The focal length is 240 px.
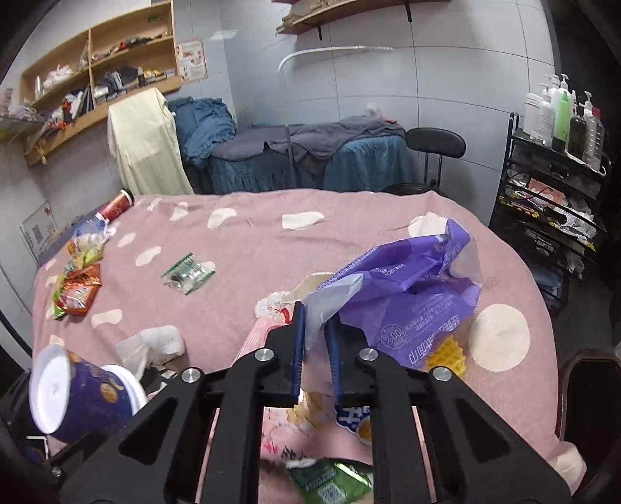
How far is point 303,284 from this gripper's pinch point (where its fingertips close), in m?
0.088

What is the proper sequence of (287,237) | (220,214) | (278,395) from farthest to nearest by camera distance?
(220,214) > (287,237) > (278,395)

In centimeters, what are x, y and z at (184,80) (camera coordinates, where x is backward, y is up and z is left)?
(-190.2, 195.3, 149.9)

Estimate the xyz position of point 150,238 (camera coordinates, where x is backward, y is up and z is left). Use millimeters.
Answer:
(-489, 30, 408)

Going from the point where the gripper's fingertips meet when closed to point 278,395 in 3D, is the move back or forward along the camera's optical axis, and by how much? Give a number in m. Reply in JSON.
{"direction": "back", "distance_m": 0.065}

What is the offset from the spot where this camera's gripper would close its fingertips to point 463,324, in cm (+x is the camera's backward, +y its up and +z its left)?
(-5.1, -3.1, -13.4)

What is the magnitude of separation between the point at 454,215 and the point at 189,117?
2429 millimetres

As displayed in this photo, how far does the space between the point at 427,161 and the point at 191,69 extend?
2722 millimetres

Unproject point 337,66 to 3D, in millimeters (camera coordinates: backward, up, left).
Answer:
(-1214, 1205, -144)

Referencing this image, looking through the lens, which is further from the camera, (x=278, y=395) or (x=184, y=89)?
(x=184, y=89)

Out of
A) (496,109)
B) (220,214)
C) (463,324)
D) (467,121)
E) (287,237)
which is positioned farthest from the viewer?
(467,121)

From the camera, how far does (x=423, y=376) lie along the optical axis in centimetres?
6.9

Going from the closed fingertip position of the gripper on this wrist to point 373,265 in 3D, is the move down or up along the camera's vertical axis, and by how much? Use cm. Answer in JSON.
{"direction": "up", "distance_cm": 2.8}

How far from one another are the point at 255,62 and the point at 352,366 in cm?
259.4

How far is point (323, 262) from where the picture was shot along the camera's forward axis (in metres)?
0.284

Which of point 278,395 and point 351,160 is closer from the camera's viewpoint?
point 278,395

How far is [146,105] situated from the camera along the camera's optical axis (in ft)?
3.474

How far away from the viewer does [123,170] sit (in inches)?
41.77

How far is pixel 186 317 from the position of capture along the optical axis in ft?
0.824

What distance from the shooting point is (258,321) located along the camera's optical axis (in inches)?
7.09

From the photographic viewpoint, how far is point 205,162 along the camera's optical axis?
1600 mm

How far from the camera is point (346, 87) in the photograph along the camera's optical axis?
1.270 meters

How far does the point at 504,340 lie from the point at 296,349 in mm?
193

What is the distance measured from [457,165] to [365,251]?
109.0cm

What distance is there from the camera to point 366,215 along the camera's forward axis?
1.140ft

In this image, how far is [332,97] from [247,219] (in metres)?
1.408

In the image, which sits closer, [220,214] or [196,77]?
[220,214]
